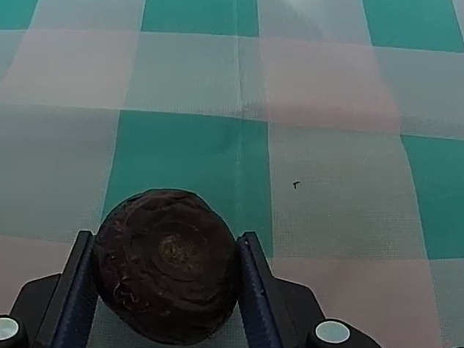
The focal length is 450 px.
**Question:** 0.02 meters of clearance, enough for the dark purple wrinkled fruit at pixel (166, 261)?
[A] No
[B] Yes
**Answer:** [A]

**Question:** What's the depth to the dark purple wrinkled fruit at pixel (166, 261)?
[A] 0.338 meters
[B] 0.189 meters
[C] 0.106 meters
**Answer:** [C]

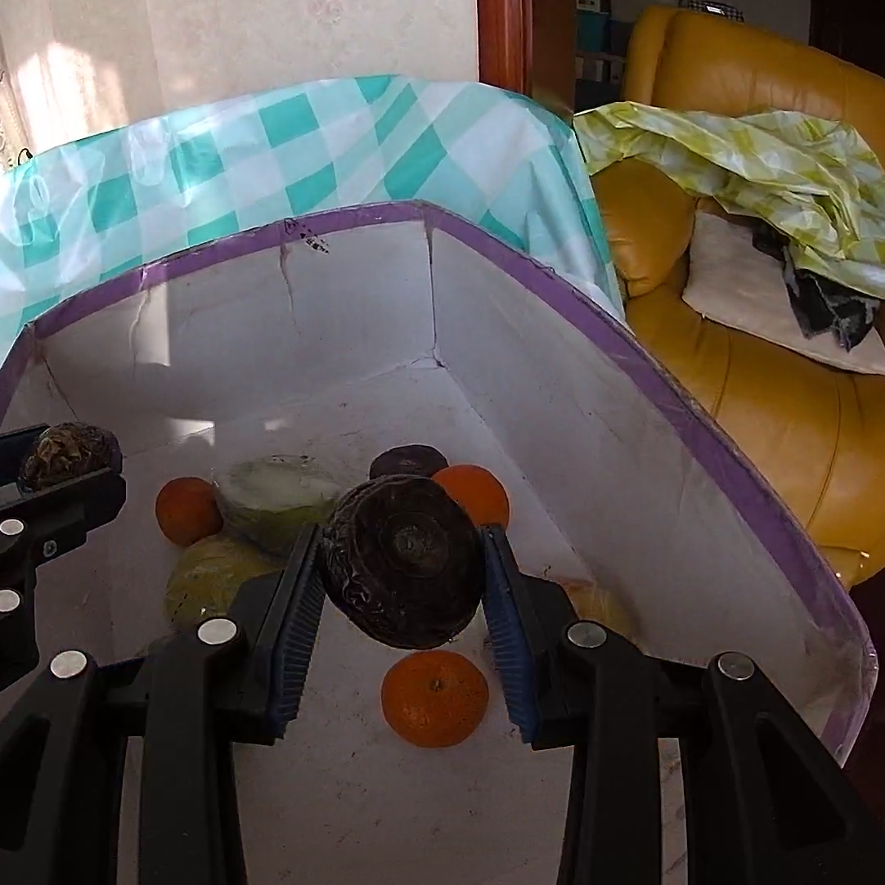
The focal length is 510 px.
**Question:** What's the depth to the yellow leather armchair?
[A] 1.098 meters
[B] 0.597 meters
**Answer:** [B]

